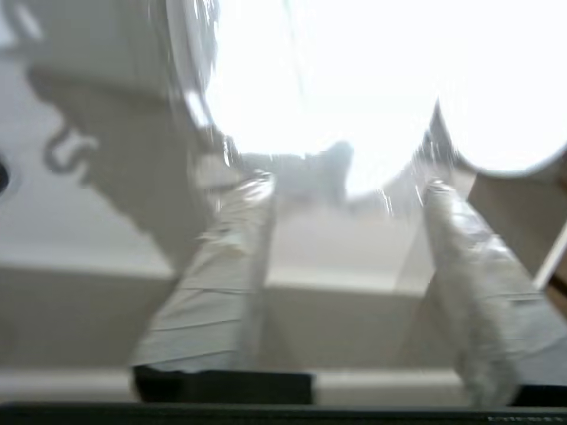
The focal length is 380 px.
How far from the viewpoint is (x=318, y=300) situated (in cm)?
50.6

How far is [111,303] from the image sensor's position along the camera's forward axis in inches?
17.49

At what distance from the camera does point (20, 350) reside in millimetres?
373

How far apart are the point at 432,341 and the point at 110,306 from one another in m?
0.413

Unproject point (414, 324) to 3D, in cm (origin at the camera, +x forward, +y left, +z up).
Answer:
(52.6, -18.9, -16.0)

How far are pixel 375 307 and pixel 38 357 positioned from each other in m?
0.391

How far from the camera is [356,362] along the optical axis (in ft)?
1.498

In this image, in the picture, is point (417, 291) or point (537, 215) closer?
point (537, 215)

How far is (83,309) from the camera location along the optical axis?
429mm

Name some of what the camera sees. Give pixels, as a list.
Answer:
- slippers (322, 77)

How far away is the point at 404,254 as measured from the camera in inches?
20.14

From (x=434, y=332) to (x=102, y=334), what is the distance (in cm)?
42.1

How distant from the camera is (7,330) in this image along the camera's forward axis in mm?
385

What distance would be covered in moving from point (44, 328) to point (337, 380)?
30.7 cm

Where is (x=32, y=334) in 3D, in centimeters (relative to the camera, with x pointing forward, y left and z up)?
(39.1, 24.2, -11.9)

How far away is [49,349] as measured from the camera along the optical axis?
1.268 feet
